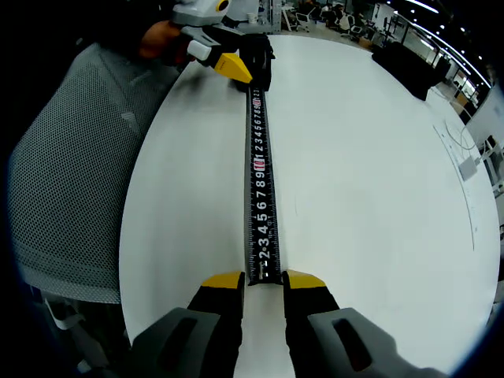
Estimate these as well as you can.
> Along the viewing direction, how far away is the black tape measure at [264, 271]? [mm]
114 millimetres
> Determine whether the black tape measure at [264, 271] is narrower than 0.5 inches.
no
